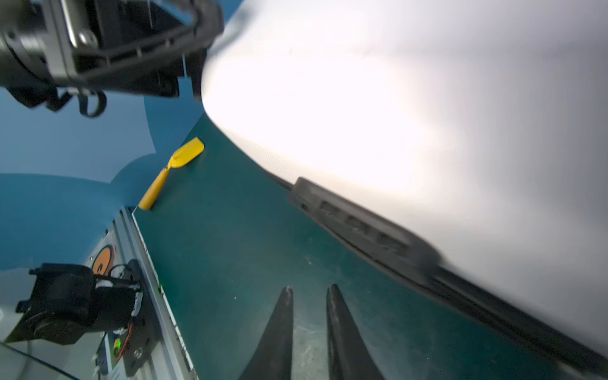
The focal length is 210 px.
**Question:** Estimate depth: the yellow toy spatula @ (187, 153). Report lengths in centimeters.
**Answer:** roughly 53.1 centimeters

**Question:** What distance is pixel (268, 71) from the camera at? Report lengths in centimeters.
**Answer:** roughly 11.5 centimeters

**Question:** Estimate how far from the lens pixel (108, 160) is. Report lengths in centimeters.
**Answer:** roughly 55.0 centimeters

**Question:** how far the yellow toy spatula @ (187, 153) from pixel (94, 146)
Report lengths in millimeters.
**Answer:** roughly 227 millimeters

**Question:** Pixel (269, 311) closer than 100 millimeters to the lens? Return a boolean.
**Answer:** false

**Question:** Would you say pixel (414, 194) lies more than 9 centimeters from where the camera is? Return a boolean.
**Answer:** false

